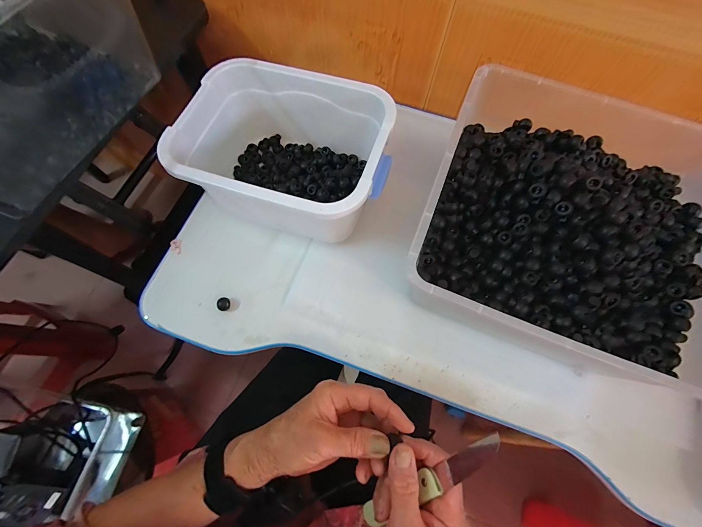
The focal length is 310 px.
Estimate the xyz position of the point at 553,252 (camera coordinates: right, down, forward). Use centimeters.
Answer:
(20.3, -1.1, 30.8)

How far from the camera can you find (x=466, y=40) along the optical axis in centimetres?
42.3

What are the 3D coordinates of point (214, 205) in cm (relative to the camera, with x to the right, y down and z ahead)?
(-20.2, -8.6, 45.6)

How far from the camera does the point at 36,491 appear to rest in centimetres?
54.7

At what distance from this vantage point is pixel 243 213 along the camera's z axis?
45.7 cm

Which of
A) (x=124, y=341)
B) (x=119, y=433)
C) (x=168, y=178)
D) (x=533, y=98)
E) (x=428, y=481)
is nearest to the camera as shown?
(x=428, y=481)

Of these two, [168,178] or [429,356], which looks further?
[168,178]

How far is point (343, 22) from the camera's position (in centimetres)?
45.8

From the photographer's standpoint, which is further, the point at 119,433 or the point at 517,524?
the point at 517,524

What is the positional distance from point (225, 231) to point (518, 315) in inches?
15.48

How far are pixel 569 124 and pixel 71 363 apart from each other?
1331mm

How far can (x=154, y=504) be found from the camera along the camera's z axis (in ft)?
0.949

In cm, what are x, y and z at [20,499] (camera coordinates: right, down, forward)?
(-57.3, 40.9, 53.3)

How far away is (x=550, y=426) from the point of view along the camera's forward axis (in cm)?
37.5

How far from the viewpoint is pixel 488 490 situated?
943mm

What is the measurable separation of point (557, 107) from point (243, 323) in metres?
0.477

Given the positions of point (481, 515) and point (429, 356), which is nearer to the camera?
point (429, 356)

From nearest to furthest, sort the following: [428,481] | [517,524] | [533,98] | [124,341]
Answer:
1. [428,481]
2. [533,98]
3. [517,524]
4. [124,341]

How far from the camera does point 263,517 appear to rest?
12.78 inches

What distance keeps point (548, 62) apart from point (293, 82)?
0.342 meters

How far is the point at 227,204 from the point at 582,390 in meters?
0.533

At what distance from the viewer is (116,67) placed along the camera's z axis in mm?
416

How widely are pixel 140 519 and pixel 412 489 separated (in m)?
0.253
